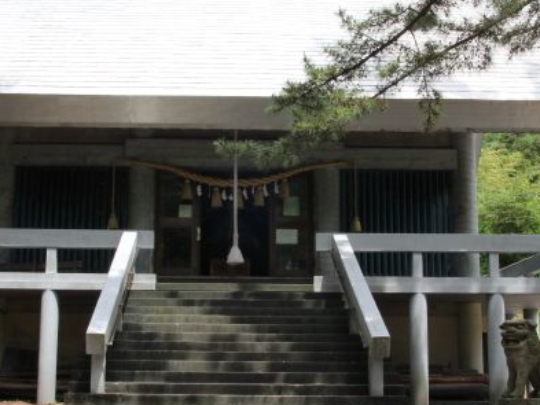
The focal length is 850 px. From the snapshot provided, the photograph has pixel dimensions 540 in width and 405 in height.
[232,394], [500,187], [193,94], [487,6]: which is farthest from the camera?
[500,187]

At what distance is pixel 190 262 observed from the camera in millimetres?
15096

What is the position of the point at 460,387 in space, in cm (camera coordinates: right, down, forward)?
(286, 278, 1276)

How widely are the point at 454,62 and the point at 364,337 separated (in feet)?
11.5

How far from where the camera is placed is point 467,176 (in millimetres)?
14891

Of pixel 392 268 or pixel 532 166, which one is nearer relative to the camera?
pixel 392 268

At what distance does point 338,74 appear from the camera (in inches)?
313

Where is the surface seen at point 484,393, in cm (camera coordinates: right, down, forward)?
(322, 287, 1279)

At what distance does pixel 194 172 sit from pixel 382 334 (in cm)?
635

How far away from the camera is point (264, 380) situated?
32.4 ft

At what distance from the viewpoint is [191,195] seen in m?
15.0

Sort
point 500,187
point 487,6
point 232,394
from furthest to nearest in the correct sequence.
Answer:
1. point 500,187
2. point 232,394
3. point 487,6

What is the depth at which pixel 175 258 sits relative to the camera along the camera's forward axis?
15122 millimetres

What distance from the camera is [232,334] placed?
1094cm

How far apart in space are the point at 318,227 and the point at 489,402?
4269mm

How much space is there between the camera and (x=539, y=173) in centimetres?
3135

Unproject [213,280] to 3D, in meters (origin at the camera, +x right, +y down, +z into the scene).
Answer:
(-0.93, 1.30, 14.01)

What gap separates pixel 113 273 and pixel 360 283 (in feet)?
10.2

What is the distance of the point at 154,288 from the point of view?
40.4 feet

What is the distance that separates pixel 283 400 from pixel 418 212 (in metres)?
6.46

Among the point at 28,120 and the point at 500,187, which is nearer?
the point at 28,120

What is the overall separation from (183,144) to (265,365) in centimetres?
571

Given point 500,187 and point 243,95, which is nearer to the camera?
point 243,95
